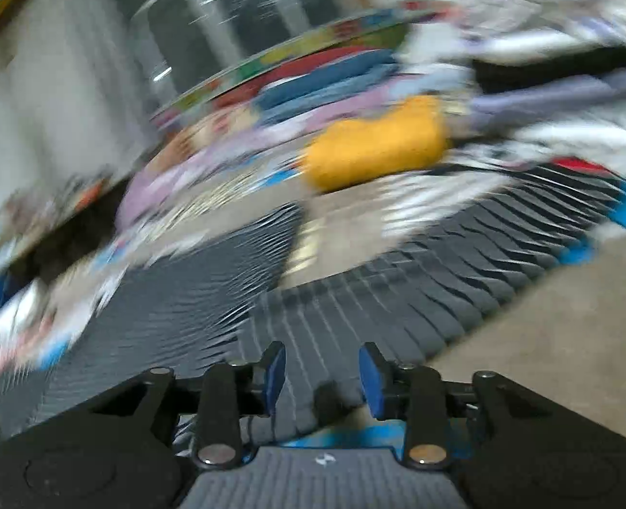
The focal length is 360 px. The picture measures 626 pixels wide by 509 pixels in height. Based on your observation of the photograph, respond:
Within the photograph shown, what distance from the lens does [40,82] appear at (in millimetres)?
1654

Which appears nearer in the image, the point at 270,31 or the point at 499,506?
the point at 499,506

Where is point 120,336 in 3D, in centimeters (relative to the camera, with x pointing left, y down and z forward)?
(21.0, 8.8, 34.6)

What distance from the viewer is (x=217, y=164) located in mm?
1311

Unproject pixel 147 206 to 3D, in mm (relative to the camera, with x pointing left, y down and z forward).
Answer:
(712, -210, 1434)

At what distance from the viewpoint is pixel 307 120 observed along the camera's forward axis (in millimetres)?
1206

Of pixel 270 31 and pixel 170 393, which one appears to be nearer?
pixel 170 393

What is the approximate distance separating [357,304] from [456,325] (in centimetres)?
6.7

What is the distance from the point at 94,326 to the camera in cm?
40.3

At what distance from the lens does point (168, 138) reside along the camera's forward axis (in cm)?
177.7

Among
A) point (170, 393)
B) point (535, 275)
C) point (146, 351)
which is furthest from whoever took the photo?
point (146, 351)

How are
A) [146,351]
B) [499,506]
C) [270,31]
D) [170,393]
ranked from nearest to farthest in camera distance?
[499,506] → [170,393] → [146,351] → [270,31]

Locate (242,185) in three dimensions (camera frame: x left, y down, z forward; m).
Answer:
(0.168, -0.163, 0.835)

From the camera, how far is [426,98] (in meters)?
0.482

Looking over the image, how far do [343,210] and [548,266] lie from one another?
10.02 inches

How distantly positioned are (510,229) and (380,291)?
102mm

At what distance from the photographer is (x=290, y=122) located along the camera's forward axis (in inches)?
48.43

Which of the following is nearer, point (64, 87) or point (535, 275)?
point (535, 275)

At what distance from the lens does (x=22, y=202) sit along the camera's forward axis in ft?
5.342

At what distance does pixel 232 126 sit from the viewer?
135.1 centimetres

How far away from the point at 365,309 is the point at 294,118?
3.757 ft

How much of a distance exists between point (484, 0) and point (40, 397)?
25.66 inches

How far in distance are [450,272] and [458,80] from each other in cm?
90.8
